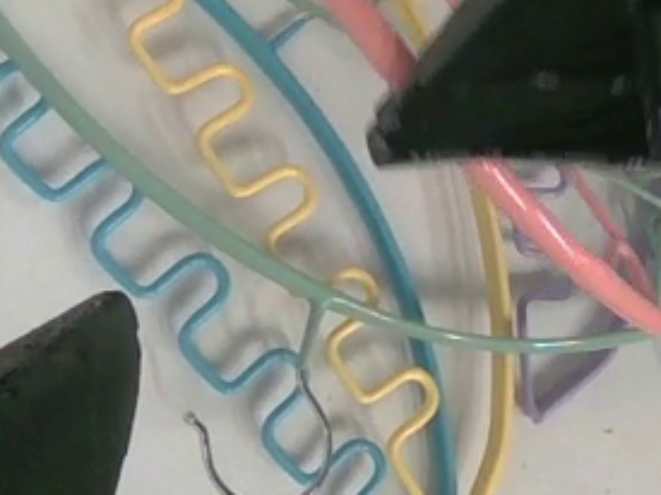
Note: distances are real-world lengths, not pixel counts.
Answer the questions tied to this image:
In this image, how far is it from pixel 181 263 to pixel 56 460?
281mm

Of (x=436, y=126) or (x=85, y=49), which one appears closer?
(x=436, y=126)

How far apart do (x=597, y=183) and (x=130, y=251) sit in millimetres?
233

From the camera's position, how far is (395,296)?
1.449ft

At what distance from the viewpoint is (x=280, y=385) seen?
0.411m

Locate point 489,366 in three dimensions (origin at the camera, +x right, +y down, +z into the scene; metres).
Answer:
(0.071, 0.052, 0.454)

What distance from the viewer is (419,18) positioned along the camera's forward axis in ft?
1.546

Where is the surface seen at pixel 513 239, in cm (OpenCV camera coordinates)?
(8.5, -0.4, 47.3)

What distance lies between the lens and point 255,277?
41.5 cm

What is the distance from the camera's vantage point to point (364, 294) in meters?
0.436

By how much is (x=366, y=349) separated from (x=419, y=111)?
0.176 m

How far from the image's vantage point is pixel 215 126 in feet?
1.367

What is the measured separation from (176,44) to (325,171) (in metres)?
0.080

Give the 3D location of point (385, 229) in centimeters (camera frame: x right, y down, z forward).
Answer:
(2.5, -0.8, 44.0)

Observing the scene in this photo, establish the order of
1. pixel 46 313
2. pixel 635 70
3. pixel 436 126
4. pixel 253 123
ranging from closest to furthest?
pixel 635 70
pixel 436 126
pixel 46 313
pixel 253 123

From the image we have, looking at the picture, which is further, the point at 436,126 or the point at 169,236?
the point at 169,236

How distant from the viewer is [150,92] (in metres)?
0.410

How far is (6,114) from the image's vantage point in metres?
0.386

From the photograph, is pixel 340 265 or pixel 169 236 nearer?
pixel 169 236

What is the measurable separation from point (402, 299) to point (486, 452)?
0.075 m

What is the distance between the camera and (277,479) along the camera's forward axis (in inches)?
15.92

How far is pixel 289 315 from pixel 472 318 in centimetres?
8.8

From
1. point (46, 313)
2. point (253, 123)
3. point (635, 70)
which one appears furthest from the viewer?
point (253, 123)
